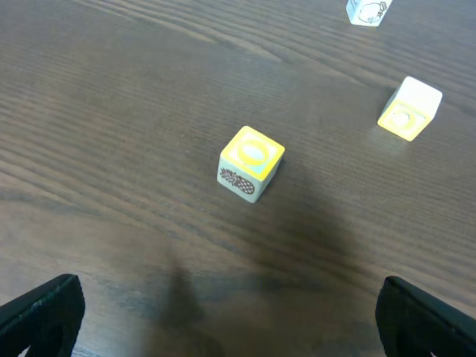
If a text caption were centered exactly between the cream cube located at column 371, row 15 and the block located at column 252, row 153, on which side of the caption would the block located at column 252, row 153 be: right or left?
(A) right
(B) left
-> (B) left
Would at least one of these be false in the camera view: 'the cream cube located at column 371, row 15 is left of the gripper', 'the gripper is right of the cream cube located at column 371, row 15'?
(A) yes
(B) no
-> (A) yes
Would the camera flash's light be stronger by the time it reached the cream cube located at column 371, row 15 than at the block located at column 252, row 153?
(A) yes
(B) no
-> (B) no
If the cream cube located at column 371, row 15 gets picked up only if it is not farther from the camera than the block located at column 252, row 153, does the cream cube located at column 371, row 15 get picked up?
(A) yes
(B) no
-> (B) no
